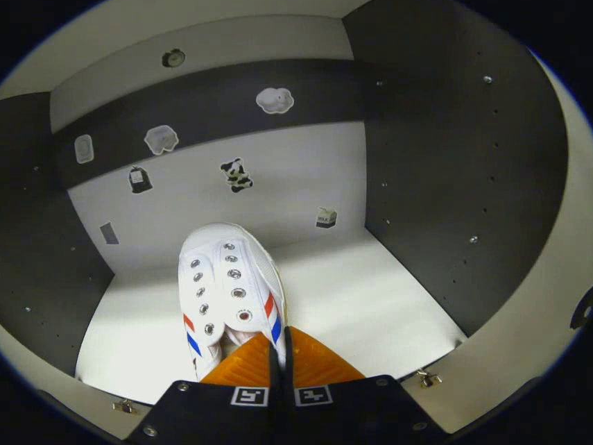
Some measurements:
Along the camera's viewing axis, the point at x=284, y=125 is 11.0 inches out.
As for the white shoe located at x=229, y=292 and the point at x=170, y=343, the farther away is the point at x=170, y=343.
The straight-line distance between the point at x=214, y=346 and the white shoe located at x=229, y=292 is 1.6 inches.
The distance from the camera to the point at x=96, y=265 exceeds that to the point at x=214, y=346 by 6.5 inches.
